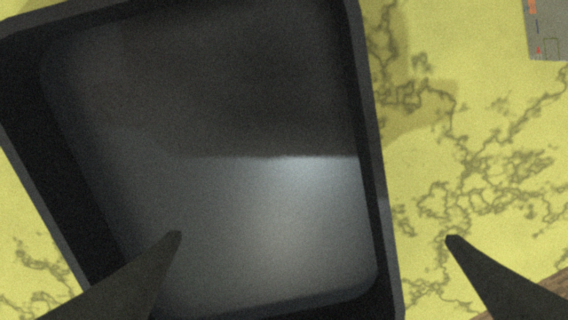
Prompt: Tell me the distance between the camera and the tray @ (208, 151). Measure in cm.
Response: Roughly 15.9 centimeters.

Prompt: Tell me the distance between the camera and the spot at (142, 220). Measure in cm.
Response: Roughly 17.1 centimeters.

Prompt: Tell me the distance between the camera and the spot at (285, 215). Measure in cm.
Response: Roughly 17.1 centimeters.

Prompt: Tell me the distance between the camera and the spot at (558, 211). Measure in cm.
Response: Roughly 17.6 centimeters.

Prompt: Tell me the distance between the camera and the spot at (359, 312). Measure in cm.
Response: Roughly 18.8 centimeters.

